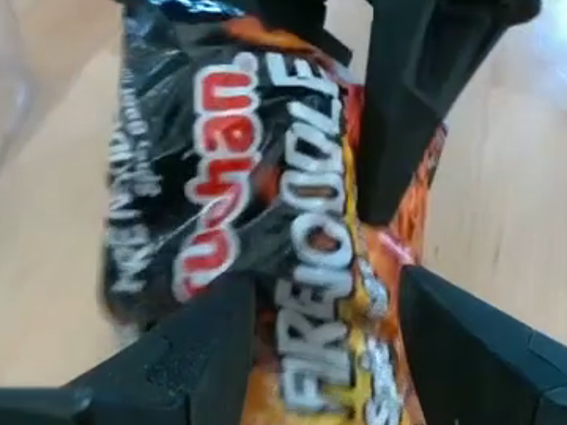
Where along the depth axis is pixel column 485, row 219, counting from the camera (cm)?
21.8 cm
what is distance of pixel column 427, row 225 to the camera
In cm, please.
21.4 cm
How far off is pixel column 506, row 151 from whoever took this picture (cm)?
24.0 cm
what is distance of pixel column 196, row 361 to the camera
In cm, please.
6.6 cm
